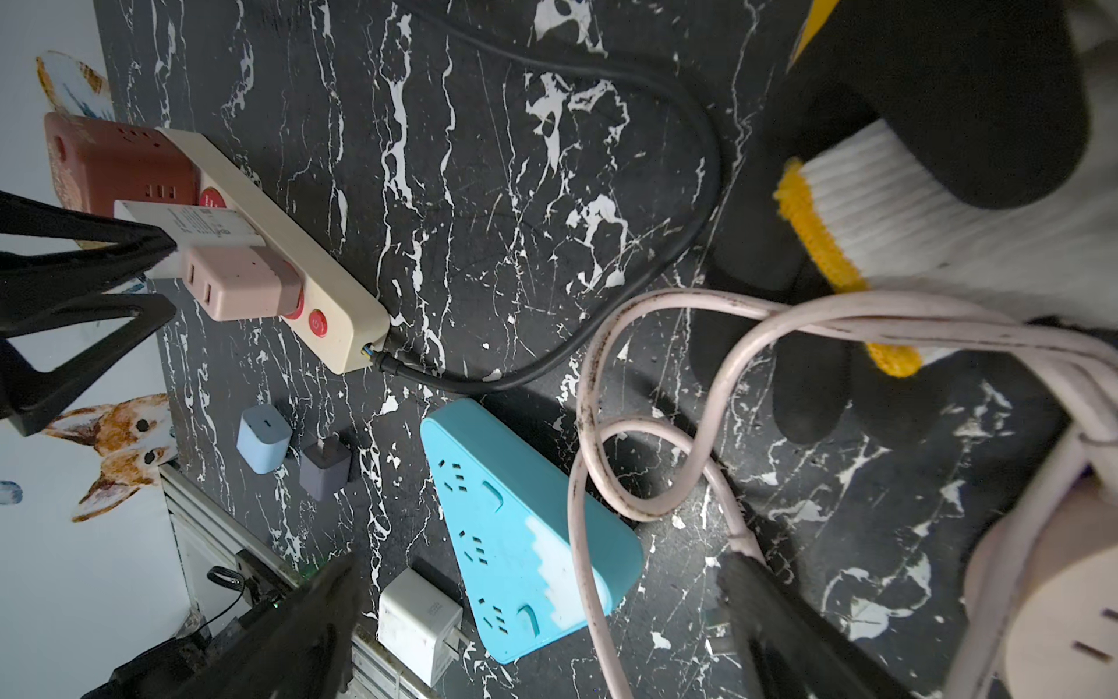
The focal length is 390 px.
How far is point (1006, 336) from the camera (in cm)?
11.4
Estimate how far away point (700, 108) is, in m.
0.156
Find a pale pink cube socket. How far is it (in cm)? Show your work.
Location: (242, 282)
Endpoints: (241, 247), (241, 319)
Apparent size = 319 − 247 = 72 px
Physical size ≈ 4.2 cm
Depth = focal length × physical size / apparent size = 390 × 4.2 / 72 = 22.8 cm
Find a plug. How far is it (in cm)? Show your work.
Location: (421, 615)
Endpoints: (382, 592), (457, 657)
Apparent size = √((457 − 382)² + (657 − 592)²) = 99 px
Physical size ≈ 7.6 cm
Depth = focal length × physical size / apparent size = 390 × 7.6 / 99 = 29.9 cm
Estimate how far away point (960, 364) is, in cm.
13.6
